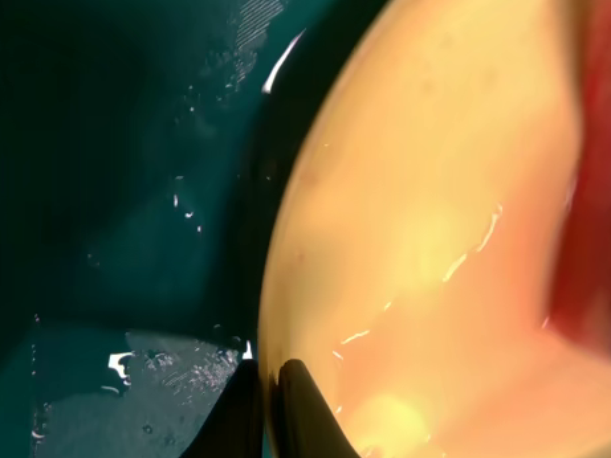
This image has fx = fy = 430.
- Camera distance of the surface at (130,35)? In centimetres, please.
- The camera is 7.8 centimetres from the surface at (130,35).
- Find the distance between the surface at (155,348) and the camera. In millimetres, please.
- Estimated at 99 millimetres.
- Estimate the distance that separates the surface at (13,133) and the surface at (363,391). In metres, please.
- Straight line: 0.099 metres.
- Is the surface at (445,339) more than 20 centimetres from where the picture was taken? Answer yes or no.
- No
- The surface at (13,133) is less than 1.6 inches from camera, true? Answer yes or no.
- No
